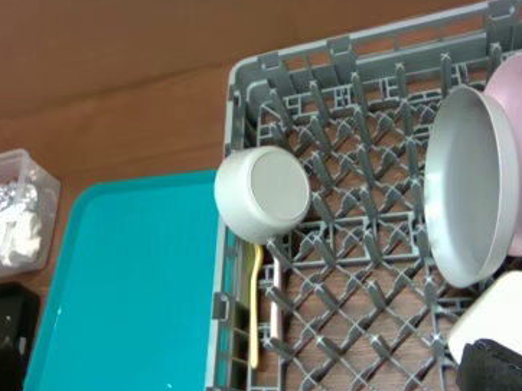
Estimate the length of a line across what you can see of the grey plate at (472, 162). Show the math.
Physical span ≈ 17.3 cm
Edges: (471, 88), (471, 283)
Span in the image = 283 - 88 = 195 px
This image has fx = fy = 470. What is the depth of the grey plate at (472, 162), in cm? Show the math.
Depth = focal length * physical span / span in the image = 470 * 17.3 / 195 = 41.7 cm
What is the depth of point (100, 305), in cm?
67.3
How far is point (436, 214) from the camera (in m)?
0.494
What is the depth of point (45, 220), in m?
0.761
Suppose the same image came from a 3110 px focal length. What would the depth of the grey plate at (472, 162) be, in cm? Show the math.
Depth = focal length * physical span / span in the image = 3110 * 17.3 / 195 = 275.9 cm
